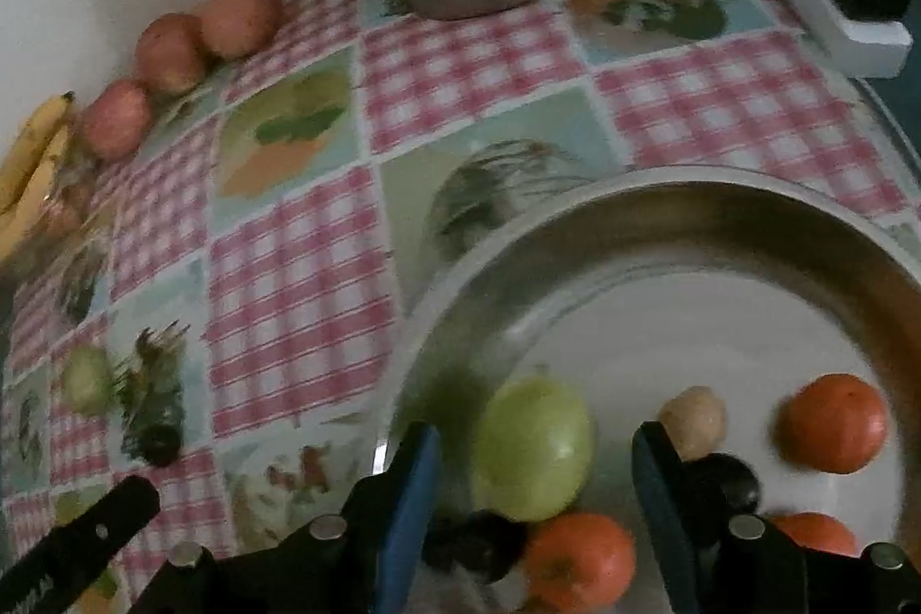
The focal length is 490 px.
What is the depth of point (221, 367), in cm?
22.9
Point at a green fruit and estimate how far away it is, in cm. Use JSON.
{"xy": [533, 449], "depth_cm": 15.2}
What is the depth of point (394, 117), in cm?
25.4
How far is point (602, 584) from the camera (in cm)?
13.7
